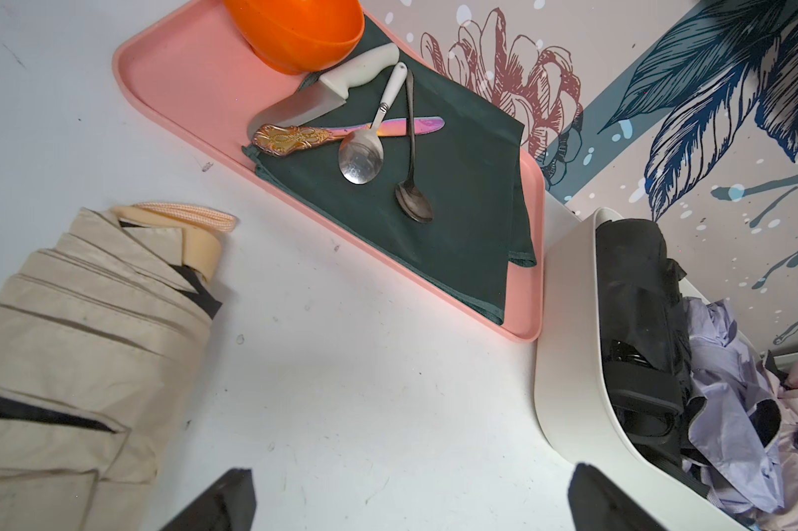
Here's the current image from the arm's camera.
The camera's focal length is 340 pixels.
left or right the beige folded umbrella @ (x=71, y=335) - left
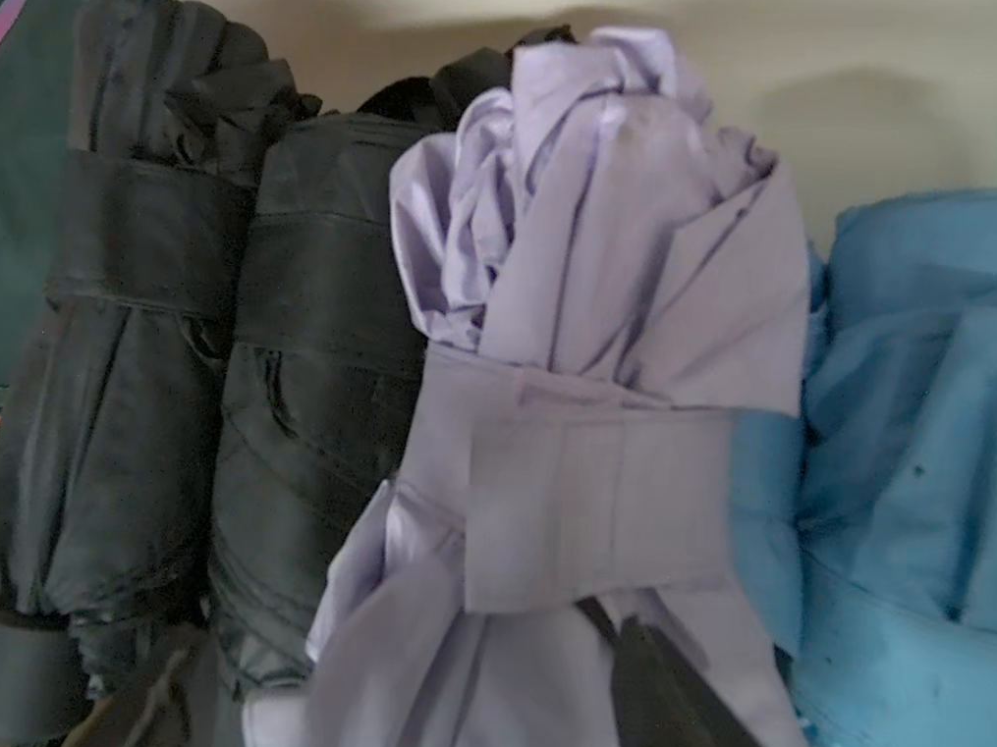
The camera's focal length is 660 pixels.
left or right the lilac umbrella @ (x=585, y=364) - right
